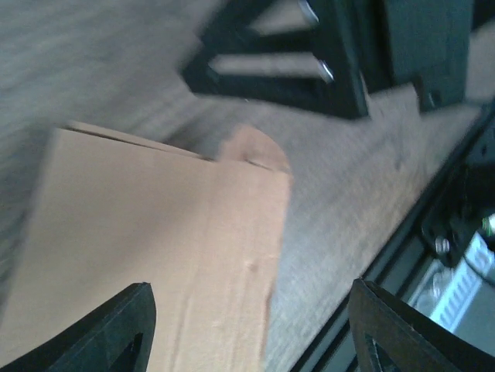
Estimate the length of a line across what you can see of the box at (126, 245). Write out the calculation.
Actual span ≈ 14.0 cm
Opposite edges: (24, 241), (279, 252)
Apparent span = √((279 - 24)² + (252 - 241)²) = 255 px
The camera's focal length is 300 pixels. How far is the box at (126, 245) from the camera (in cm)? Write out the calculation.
Distance from the camera = focal length × actual span / apparent span = 300 × 14.0 / 255 = 16.5 cm
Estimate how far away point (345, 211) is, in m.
0.300
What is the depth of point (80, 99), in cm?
22.2
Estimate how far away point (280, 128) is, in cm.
28.3
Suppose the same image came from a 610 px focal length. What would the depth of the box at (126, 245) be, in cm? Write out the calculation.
Distance from the camera = focal length × actual span / apparent span = 610 × 14.0 / 255 = 33.5 cm
